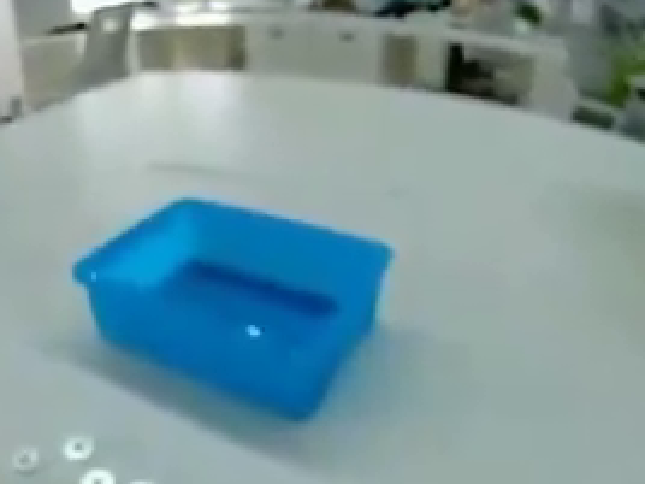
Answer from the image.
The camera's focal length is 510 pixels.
the spot at 448,63 vs the blue container at 234,294 farther ... spot at 448,63
depth at the spot at 422,136 (centimeters) ... 72
measured depth of the spot at 357,6 (centimeters) ... 481
3D dist the spot at 357,6 to the blue container at 234,294 (centimeters) ... 510
the spot at 448,63 / the spot at 388,63 distance (centimeters) ... 202
